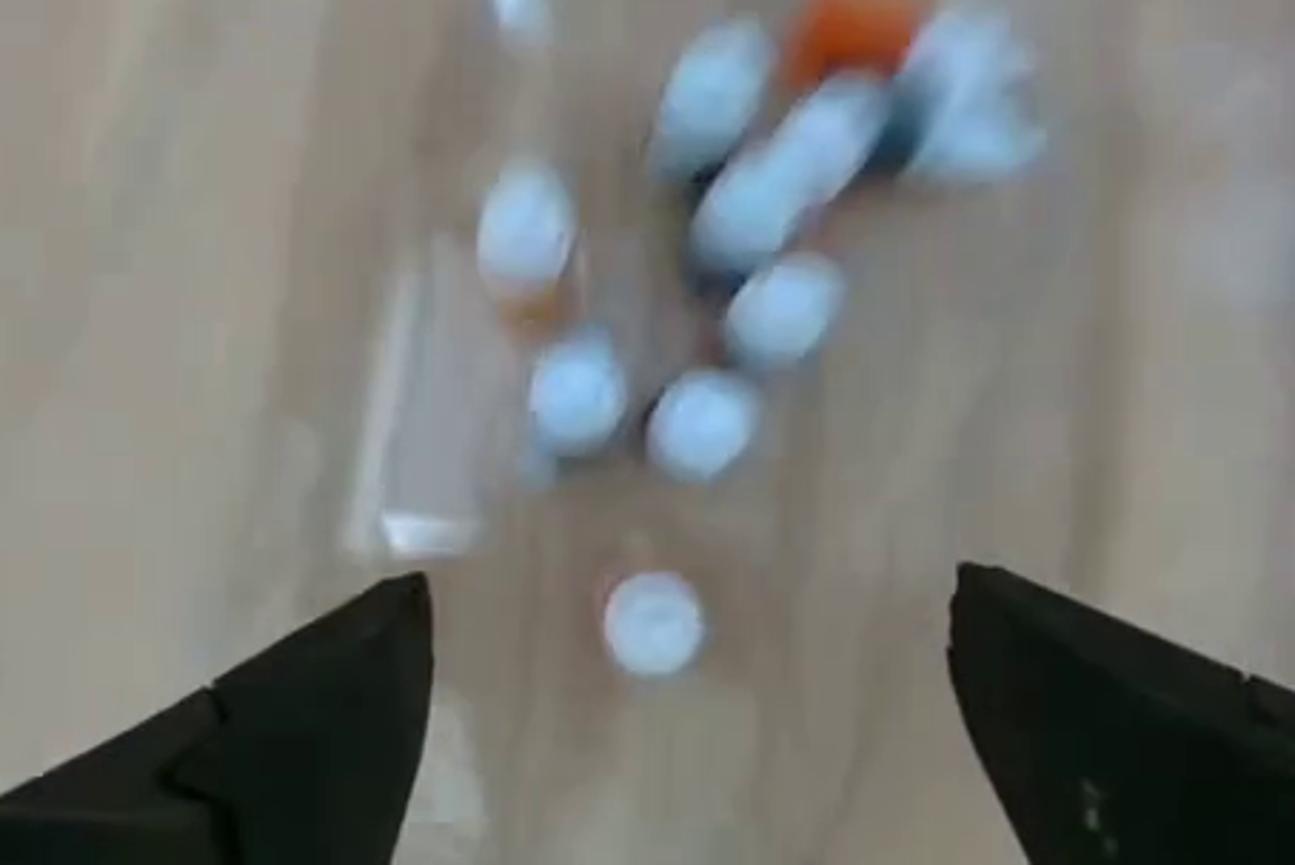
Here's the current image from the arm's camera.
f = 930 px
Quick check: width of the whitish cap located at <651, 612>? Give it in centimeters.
1.8 centimeters
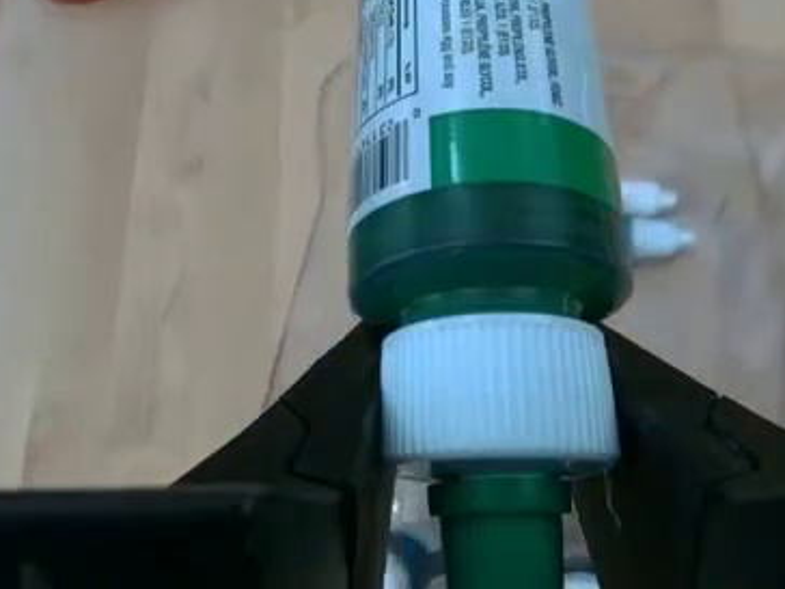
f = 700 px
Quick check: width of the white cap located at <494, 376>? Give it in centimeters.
1.5 centimeters
